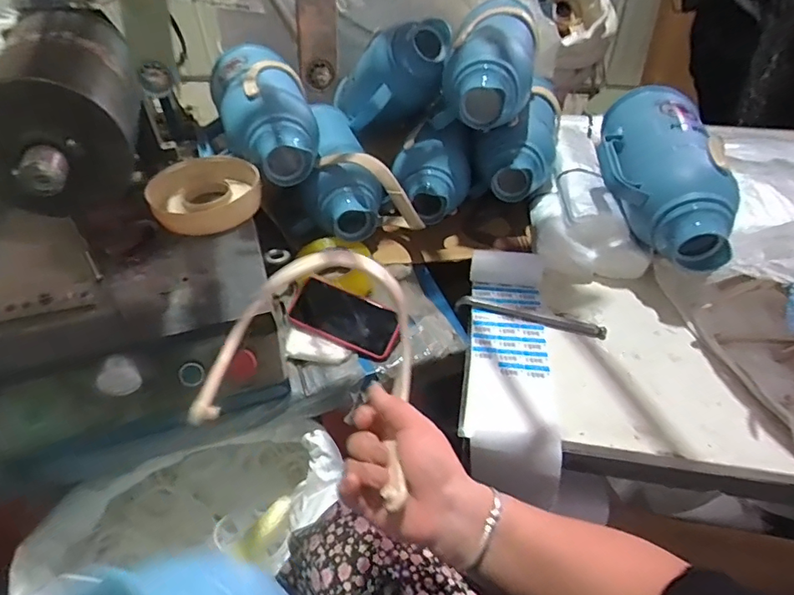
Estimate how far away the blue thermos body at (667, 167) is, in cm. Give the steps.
Opposite edges: (624, 95), (716, 270)
Real span ~ 31.7 cm
Span in the image = sqrt((716 - 624)**2 + (270 - 95)**2) = 198 px
Focal length ~ 500 px
Depth = focal length * real span / span in the image = 500 * 31.7 / 198 = 80.1 cm
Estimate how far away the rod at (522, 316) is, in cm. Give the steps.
Opposite edges: (457, 301), (606, 333)
Real span ~ 23.6 cm
Span in the image = sqrt((606 - 457)**2 + (333 - 301)**2) = 152 px
Depth = focal length * real span / span in the image = 500 * 23.6 / 152 = 77.6 cm
